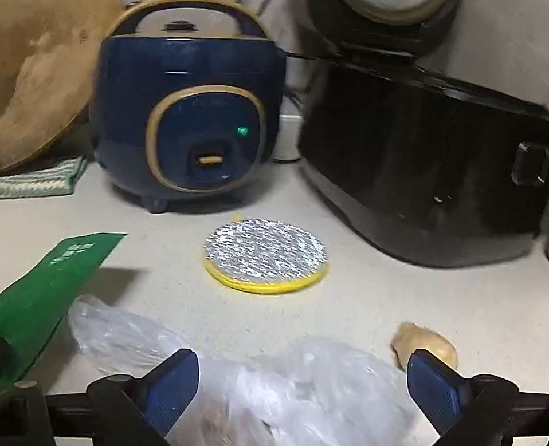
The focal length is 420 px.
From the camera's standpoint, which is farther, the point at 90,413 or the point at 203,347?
the point at 203,347

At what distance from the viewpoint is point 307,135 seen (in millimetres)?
521

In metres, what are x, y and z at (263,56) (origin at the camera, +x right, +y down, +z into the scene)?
(-0.013, -0.170, 0.417)

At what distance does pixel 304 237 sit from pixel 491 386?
0.325m

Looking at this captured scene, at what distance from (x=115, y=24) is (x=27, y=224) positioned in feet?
0.753

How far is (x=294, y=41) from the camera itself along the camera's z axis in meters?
0.623

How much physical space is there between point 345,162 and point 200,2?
0.240 m

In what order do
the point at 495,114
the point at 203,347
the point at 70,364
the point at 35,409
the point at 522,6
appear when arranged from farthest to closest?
the point at 522,6, the point at 495,114, the point at 203,347, the point at 70,364, the point at 35,409

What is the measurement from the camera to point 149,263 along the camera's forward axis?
369mm

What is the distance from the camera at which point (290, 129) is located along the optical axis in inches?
25.17

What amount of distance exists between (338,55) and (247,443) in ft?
1.685

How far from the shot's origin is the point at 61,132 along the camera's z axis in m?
0.498

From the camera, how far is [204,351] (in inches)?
10.91

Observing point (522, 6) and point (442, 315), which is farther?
point (522, 6)

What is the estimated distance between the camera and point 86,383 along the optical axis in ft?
0.776

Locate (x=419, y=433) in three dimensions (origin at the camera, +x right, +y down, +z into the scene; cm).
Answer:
(8.2, 12.0, 21.6)

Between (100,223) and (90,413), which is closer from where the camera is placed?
(90,413)

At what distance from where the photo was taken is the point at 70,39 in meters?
0.474

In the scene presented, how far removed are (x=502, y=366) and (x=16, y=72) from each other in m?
0.626

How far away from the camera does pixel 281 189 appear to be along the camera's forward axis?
55.3 centimetres

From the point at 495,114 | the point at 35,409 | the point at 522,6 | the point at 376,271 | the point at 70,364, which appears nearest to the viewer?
the point at 35,409

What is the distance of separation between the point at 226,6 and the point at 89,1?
0.192 metres

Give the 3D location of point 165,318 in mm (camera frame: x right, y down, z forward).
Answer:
(-81, 69, 305)
